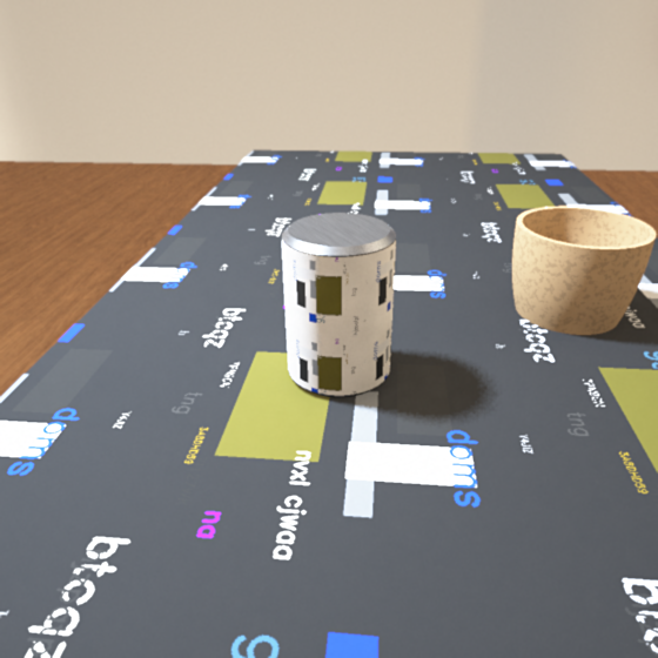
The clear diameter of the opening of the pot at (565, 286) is 10 centimeters.
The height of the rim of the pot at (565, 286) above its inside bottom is 7 centimeters.
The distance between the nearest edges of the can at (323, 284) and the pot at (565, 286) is 13 centimeters.
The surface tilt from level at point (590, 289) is 85 deg.
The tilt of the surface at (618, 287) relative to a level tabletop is 85 deg.
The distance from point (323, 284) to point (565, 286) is 21 centimeters.
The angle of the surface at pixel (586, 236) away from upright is 3 deg.
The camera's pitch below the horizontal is 29 deg.
